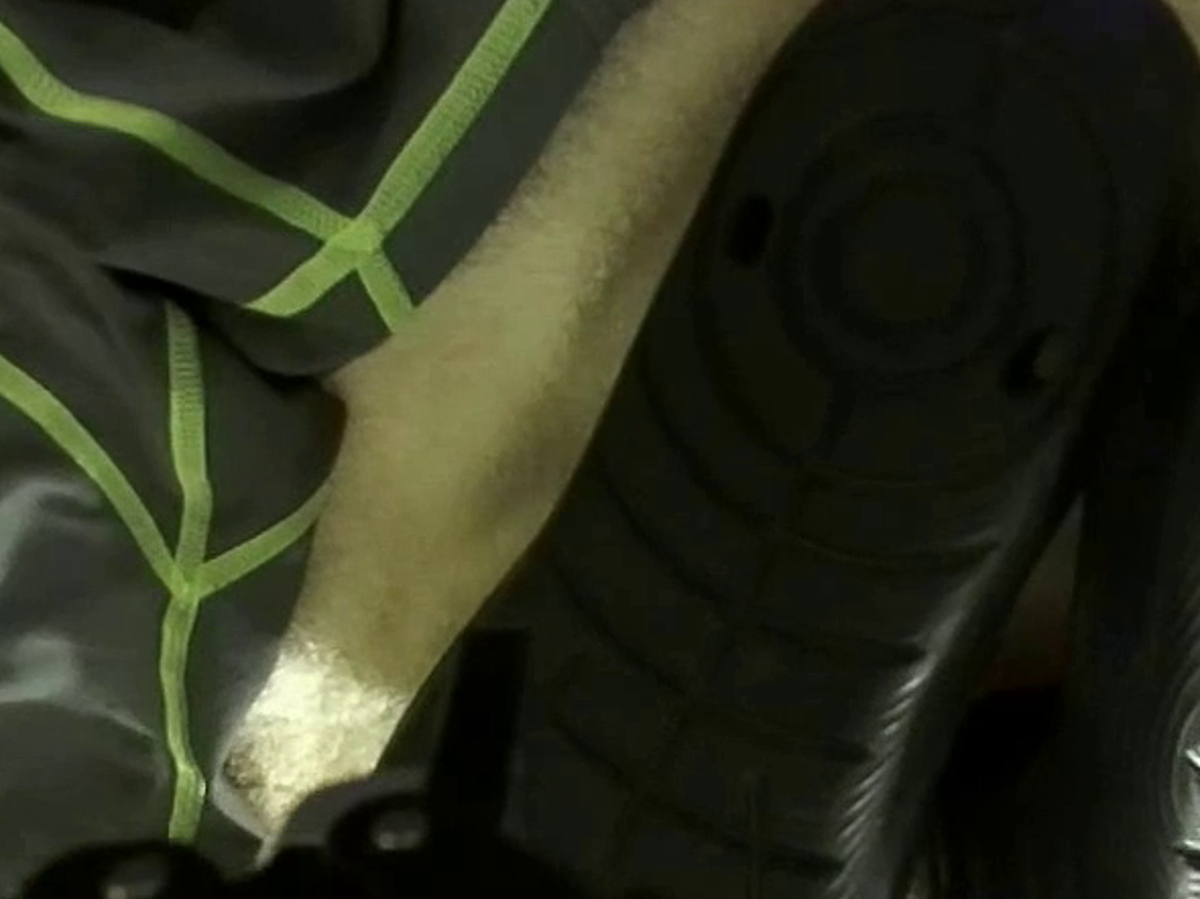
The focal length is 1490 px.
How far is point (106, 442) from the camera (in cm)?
30.4
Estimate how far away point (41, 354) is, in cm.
29.0
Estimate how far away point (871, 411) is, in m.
0.246
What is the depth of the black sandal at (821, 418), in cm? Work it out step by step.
Actual size: about 7.8 cm
Edges: (639, 337), (1056, 522)
Apparent size = sqrt((1056 - 639)^2 + (522 - 337)^2) = 456 px
Distance from the camera = focal length * actual size / apparent size = 1490 * 7.8 / 456 = 25.5 cm
